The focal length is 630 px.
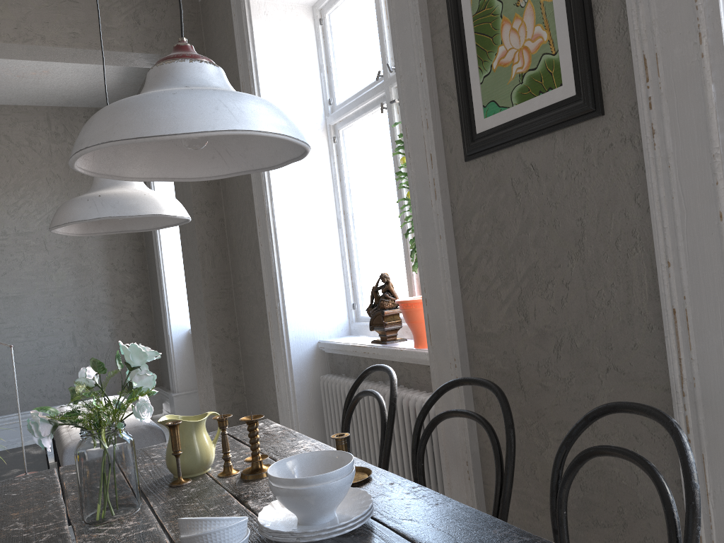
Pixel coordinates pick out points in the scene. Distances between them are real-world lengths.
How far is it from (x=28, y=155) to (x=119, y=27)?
3.08m

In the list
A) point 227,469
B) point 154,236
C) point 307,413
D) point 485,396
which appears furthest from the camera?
point 154,236

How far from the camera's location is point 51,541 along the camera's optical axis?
4.55 feet

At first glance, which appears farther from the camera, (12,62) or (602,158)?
(12,62)

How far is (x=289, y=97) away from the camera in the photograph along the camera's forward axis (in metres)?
3.42

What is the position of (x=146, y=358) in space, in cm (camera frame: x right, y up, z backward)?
(-60, -22, -156)

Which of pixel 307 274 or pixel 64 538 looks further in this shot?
pixel 307 274

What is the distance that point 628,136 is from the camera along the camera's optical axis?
1404 mm

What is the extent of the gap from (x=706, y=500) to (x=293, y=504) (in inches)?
33.4

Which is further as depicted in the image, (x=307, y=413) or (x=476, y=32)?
(x=307, y=413)

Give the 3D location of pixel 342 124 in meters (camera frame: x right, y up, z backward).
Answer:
(-0.25, 0.80, -3.42)

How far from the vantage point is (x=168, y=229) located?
6.04 metres

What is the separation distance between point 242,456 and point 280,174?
5.98 ft

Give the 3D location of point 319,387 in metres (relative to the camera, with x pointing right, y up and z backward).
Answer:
(-0.38, -0.63, -3.41)

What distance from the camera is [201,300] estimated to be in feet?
13.3

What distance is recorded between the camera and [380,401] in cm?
206

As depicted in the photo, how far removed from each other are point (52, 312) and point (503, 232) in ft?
19.1

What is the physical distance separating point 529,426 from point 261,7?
105 inches

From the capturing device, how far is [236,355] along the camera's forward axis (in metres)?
4.11

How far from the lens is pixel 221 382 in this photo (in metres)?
4.05

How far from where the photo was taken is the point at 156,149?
1.15 m

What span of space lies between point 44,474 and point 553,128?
184 cm

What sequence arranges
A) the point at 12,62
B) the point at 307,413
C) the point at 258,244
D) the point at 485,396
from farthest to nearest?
the point at 12,62, the point at 258,244, the point at 307,413, the point at 485,396
